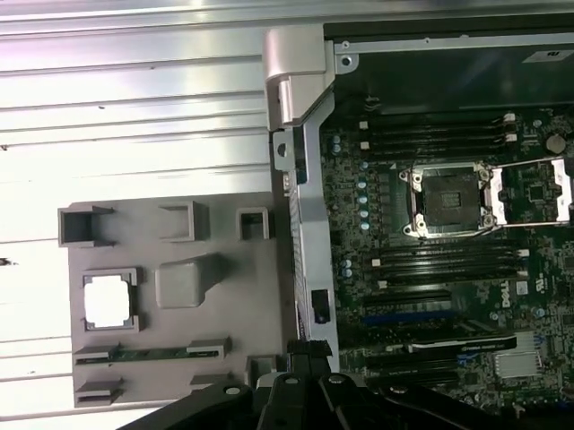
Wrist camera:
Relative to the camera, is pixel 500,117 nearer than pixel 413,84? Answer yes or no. No.
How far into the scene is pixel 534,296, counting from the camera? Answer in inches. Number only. 14.2
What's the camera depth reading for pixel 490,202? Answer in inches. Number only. 14.0
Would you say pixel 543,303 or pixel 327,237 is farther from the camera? pixel 543,303
